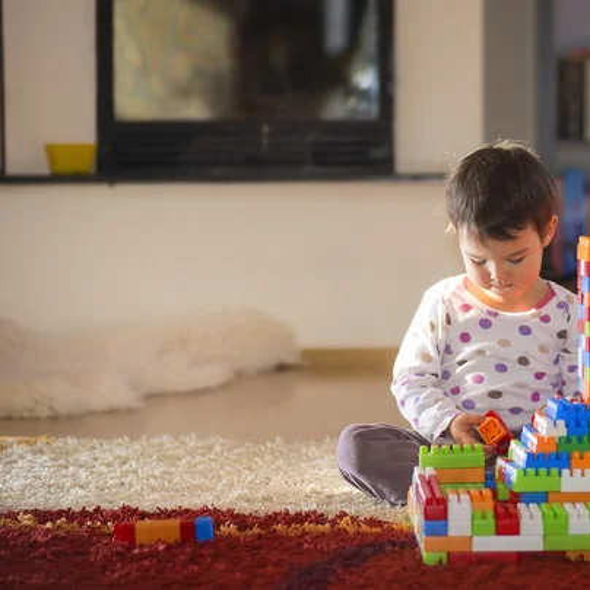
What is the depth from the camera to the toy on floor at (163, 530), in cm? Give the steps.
Edges: (112, 533), (213, 528)
Real size across the line of sight ≈ 11.3 cm
Apparent size = √((213 − 112)² + (533 − 528)²) = 101 px
Focal length ≈ 1900 px
Depth = focal length × real size ÷ apparent size = 1900 × 11.3 ÷ 101 = 212.6 cm
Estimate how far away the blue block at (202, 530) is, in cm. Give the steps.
Edges: (203, 516), (203, 542)
Real size across the line of sight ≈ 2.9 cm
Apparent size = 542 − 516 = 26 px
Depth = focal length × real size ÷ apparent size = 1900 × 2.9 ÷ 26 = 211.9 cm
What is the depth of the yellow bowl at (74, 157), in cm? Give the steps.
Edges: (47, 158), (96, 158)
Real size across the line of sight ≈ 10.7 cm
Apparent size = 96 − 47 = 49 px
Depth = focal length × real size ÷ apparent size = 1900 × 10.7 ÷ 49 = 414.9 cm
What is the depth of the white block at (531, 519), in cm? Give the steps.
Edges: (530, 503), (530, 535)
Real size across the line of sight ≈ 3.4 cm
Apparent size = 535 − 503 = 32 px
Depth = focal length × real size ÷ apparent size = 1900 × 3.4 ÷ 32 = 201.9 cm
